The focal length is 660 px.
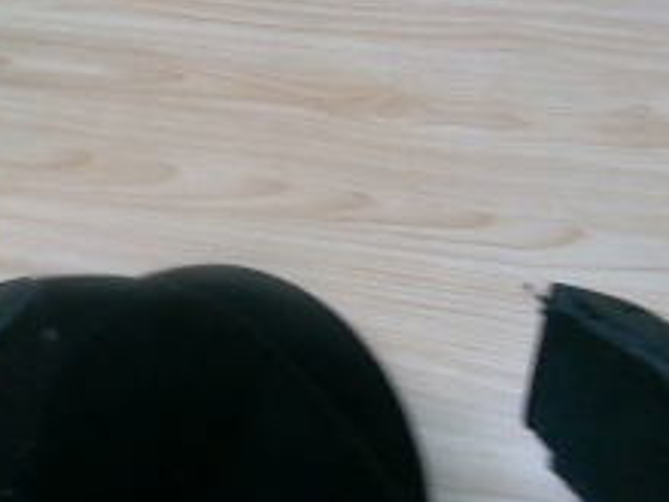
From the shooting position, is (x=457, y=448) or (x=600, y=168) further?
(x=600, y=168)

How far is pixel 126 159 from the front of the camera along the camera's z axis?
294mm

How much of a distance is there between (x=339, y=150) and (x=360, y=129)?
17 mm

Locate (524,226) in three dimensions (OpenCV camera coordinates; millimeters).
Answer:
(73, -9, 279)

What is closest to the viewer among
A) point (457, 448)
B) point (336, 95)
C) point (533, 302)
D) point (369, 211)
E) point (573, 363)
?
point (573, 363)

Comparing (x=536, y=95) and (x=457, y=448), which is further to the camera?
(x=536, y=95)

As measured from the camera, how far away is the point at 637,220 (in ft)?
0.928

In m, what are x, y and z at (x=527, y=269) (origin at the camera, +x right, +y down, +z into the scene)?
(0.071, 0.007, 0.266)

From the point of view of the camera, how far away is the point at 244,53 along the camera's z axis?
0.341 meters

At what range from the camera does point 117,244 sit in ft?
0.867

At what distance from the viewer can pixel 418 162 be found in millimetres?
298

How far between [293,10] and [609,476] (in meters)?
0.325

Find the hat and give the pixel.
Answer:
(183, 457)

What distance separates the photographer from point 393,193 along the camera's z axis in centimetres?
28.7

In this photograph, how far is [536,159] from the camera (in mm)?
302

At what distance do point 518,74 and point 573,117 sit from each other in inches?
1.38

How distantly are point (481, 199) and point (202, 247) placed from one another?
0.116 m

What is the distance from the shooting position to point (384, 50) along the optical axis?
34.5 cm
